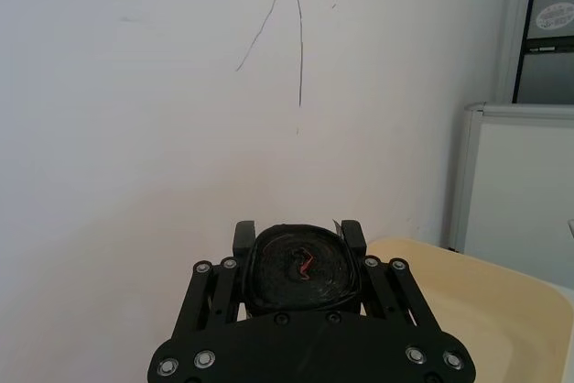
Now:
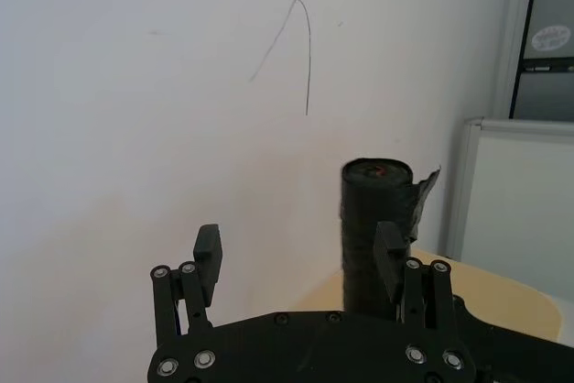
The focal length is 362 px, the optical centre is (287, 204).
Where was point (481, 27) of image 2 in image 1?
[482, 7]
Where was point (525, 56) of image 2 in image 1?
[529, 36]
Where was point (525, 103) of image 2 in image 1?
[529, 85]
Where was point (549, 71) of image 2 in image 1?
[554, 51]
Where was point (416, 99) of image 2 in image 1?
[416, 85]
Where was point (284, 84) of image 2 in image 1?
[273, 74]
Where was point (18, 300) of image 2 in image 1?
out of view
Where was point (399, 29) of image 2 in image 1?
[397, 11]
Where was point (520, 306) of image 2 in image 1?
[529, 302]
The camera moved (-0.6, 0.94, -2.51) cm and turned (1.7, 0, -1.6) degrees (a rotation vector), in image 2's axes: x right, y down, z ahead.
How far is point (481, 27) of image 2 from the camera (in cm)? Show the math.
Same point in image 1: (482, 7)
Lens distortion: small
Corrected for the turn = (482, 7) rotated by (-1.7, 0, 1.6) degrees = (484, 26)
Disparity in x = 484 - 481 = 3 px, too small to triangulate
Depth by eye ≈ 74.6 cm
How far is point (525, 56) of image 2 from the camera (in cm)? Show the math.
Same point in image 1: (529, 36)
Lens distortion: small
Corrected for the turn = (529, 36) rotated by (-1.7, 0, 1.6) degrees = (530, 56)
Disparity in x = 530 - 525 = 5 px, too small to triangulate
Depth by eye ≈ 85.6 cm
